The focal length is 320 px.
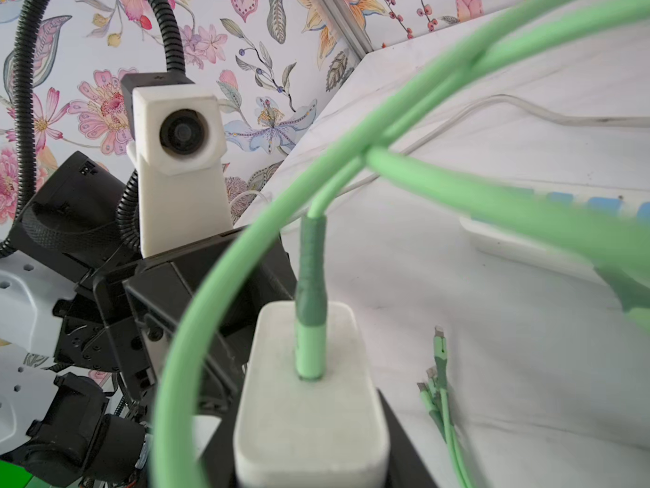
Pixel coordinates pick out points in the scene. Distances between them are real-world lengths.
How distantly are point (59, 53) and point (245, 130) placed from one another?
0.329 meters

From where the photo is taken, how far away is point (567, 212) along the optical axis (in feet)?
0.127

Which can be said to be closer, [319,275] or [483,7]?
[319,275]

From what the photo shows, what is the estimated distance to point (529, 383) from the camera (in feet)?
0.653

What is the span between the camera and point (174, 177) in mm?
138

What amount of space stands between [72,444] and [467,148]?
0.502 m

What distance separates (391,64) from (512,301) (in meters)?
0.489

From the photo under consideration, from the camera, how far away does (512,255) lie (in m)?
0.245

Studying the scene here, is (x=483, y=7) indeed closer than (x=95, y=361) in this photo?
No

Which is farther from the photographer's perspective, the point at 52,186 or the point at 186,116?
the point at 52,186

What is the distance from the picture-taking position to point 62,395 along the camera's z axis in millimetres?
331

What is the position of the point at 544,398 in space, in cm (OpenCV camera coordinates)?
(12.6, 8.2, 19.1)

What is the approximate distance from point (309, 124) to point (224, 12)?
26.7cm

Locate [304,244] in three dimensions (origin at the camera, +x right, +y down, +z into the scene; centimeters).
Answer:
(-0.5, 0.0, 6.9)

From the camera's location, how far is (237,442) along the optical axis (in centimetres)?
6.2

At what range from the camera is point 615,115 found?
25.2 cm

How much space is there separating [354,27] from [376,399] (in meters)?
0.784

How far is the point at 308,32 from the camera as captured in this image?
67.6 cm

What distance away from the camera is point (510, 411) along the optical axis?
19.9cm

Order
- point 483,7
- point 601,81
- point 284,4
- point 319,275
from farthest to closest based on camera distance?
point 284,4 > point 483,7 > point 601,81 > point 319,275

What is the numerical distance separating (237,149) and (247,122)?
2.34 inches

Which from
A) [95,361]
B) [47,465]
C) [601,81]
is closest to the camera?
[95,361]

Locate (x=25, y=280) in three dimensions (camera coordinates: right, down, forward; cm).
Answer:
(-18.8, 2.1, 18.9)
